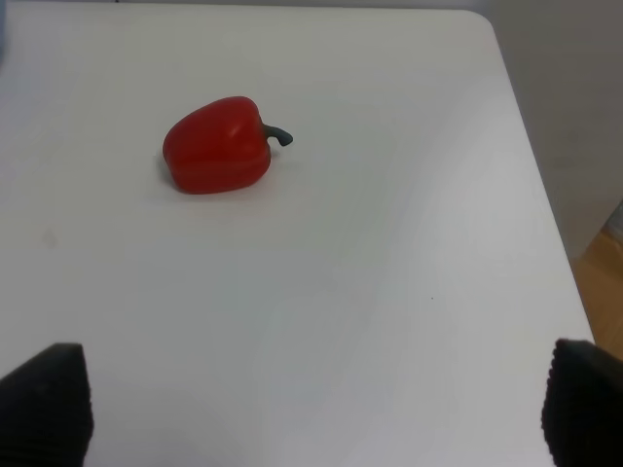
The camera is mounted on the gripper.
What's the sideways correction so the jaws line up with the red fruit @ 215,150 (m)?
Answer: About 0.068 metres left, I think.
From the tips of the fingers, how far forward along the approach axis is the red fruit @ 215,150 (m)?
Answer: Close to 0.352 metres.
